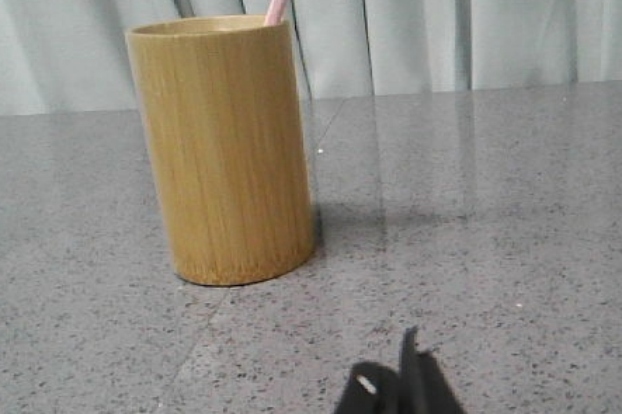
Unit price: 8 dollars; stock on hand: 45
From the image, estimate how long the cylinder at <225, 152> really is. Measure in inches. Roughly is fine.
Around 6 inches
I'm about to grab the cylinder at <225, 152>. How wide is it, in inches? Roughly is fine.
Around 3 inches
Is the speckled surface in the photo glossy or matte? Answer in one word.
Glossy
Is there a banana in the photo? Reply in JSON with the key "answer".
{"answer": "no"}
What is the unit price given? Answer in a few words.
8 dollars
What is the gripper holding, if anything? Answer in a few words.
Nothing, it is empty
